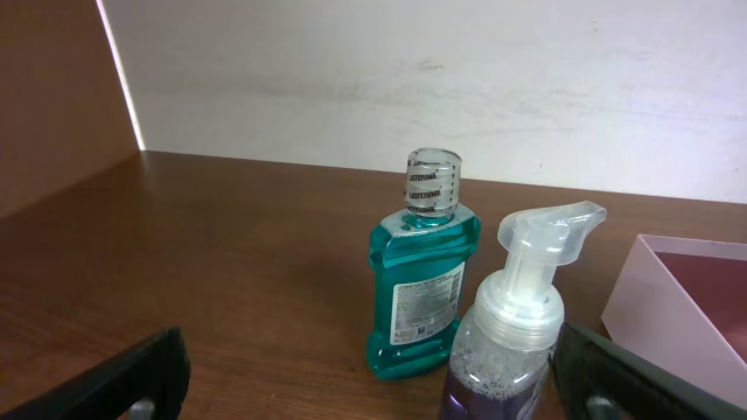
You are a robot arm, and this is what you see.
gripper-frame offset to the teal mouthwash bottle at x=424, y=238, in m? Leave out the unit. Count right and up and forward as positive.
0.030, -0.042, 0.125
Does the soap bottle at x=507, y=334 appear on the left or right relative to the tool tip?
right
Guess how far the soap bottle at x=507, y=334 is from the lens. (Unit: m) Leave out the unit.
0.174
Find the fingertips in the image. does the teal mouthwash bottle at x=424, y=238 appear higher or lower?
higher
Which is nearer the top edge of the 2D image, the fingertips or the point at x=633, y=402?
the fingertips
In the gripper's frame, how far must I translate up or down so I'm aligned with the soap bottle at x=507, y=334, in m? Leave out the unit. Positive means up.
-0.055
